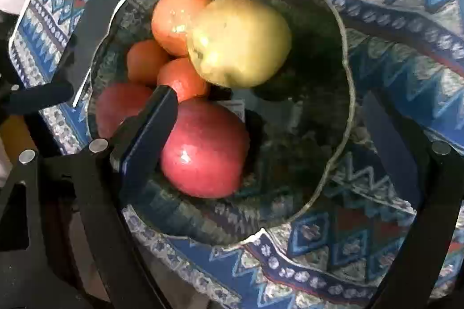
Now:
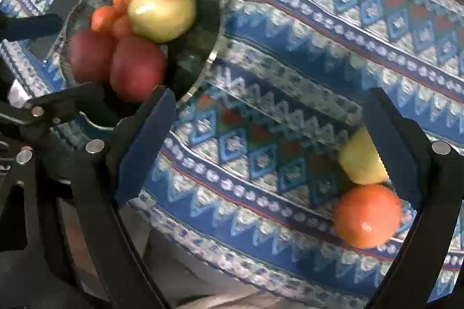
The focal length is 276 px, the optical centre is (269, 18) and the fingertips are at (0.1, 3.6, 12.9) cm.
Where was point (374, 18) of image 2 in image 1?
out of view
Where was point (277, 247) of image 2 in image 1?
out of view
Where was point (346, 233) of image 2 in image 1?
out of view
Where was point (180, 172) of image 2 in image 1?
[274, 282]
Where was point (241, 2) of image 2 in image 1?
[359, 35]
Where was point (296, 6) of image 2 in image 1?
[446, 48]
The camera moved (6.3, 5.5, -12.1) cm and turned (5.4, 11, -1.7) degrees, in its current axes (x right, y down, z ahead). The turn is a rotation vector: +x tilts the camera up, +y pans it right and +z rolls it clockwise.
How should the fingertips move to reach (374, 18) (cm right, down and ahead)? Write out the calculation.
Same point in image 1: out of view, so can't triangulate
Depth ≈ 31.3 cm
Right of the camera ≈ 12.5 cm
Down from the camera ≈ -0.1 cm
From the fingertips = (right, down, depth) - fingertips = (12.5, -0.1, 31.3) - (0.1, 3.6, 12.9) = (12.4, -3.7, 18.4) cm
Between the fingers? no
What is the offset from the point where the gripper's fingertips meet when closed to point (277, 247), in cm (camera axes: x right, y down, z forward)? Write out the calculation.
Same point in image 1: out of view, so can't triangulate
Depth ≈ 20.9 cm
Right of the camera ≈ 0.8 cm
Down from the camera ≈ 23.3 cm
From the fingertips = (right, down, depth) - fingertips = (0.8, 23.3, 20.9) - (0.1, 3.6, 12.9) = (0.7, 19.7, 8.0) cm
Between the fingers? no
